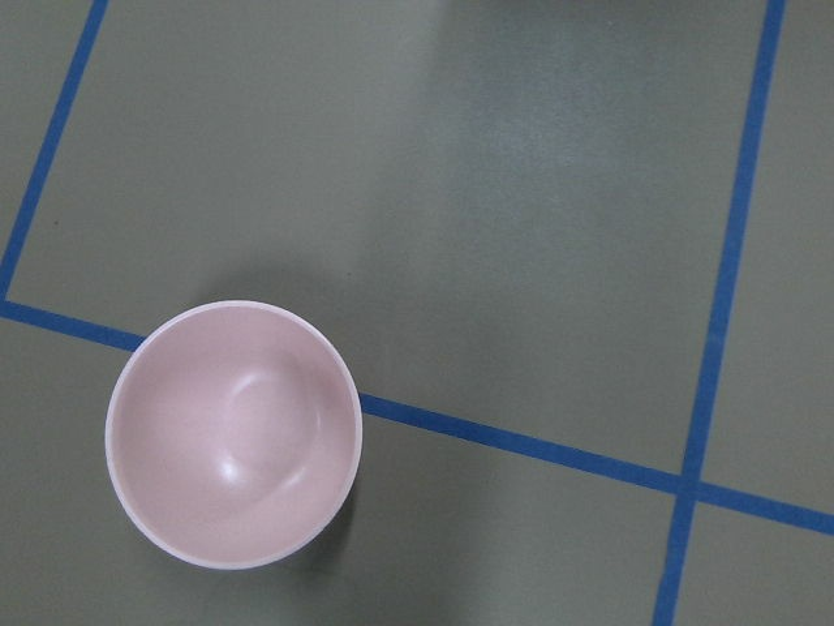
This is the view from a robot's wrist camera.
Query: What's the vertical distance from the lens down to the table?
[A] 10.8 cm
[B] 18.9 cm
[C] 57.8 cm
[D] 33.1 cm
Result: D
